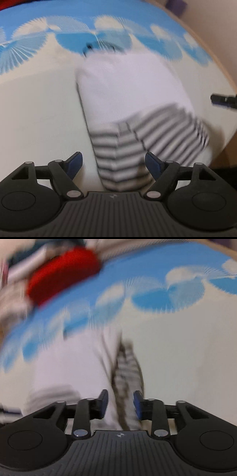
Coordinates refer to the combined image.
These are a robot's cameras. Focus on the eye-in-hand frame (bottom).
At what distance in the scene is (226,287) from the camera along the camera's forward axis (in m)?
0.307

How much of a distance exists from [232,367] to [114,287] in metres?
0.558

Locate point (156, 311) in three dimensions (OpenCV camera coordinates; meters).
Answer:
(0.108, -0.133, 0.368)

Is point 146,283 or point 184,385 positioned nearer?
point 184,385

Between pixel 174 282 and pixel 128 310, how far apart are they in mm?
212

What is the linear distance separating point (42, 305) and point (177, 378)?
1.061 meters

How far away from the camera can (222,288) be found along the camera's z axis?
0.312 m

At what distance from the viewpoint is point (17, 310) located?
0.834 metres

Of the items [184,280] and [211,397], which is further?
[184,280]

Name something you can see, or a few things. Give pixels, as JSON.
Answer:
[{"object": "cloth", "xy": [127, 372]}]

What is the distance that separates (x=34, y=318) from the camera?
864 mm

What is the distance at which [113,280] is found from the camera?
0.629 meters

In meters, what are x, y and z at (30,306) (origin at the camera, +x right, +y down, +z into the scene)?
(-0.712, -0.416, 0.879)

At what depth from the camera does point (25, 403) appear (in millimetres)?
392

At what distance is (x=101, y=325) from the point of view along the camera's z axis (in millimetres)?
436

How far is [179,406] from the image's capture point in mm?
82

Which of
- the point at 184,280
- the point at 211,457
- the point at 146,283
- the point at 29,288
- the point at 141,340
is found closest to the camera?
the point at 211,457

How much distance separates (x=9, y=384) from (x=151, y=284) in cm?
80.8
